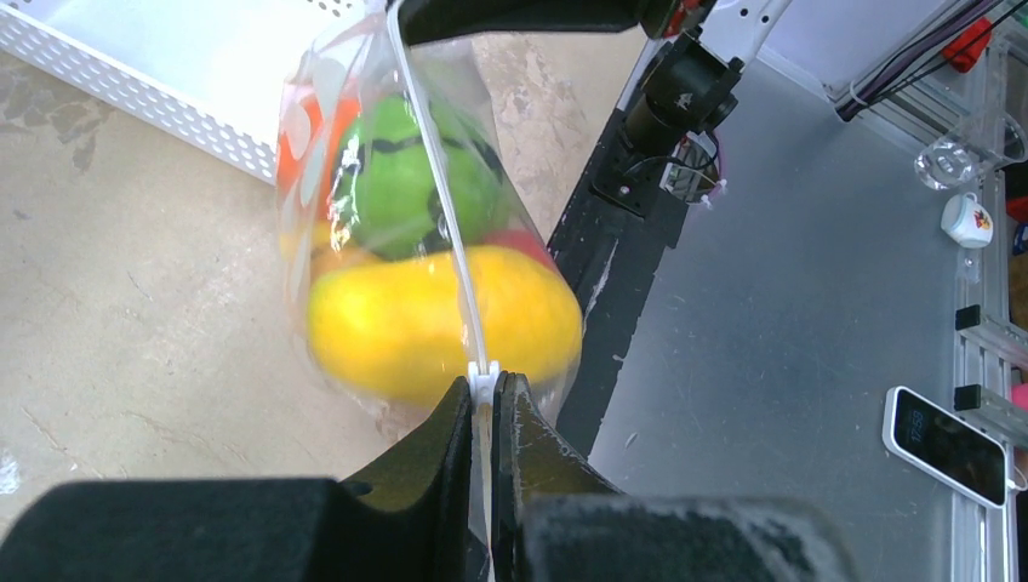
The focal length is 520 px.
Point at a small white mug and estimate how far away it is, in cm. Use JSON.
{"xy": [970, 218], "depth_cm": 69.5}
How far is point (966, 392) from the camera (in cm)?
59.8
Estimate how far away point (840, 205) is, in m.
0.666
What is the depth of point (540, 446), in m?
0.091
